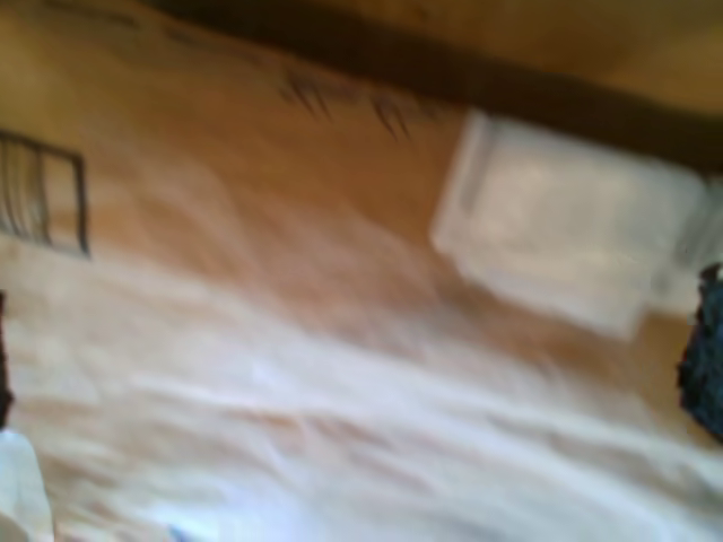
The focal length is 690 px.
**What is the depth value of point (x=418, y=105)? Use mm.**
174 mm

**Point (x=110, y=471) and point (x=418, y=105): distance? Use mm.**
268 mm

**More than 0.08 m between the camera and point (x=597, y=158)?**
yep

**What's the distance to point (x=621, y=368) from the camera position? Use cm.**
19.3 cm

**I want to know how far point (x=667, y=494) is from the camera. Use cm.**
23.3 cm

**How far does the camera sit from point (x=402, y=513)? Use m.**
0.298 m

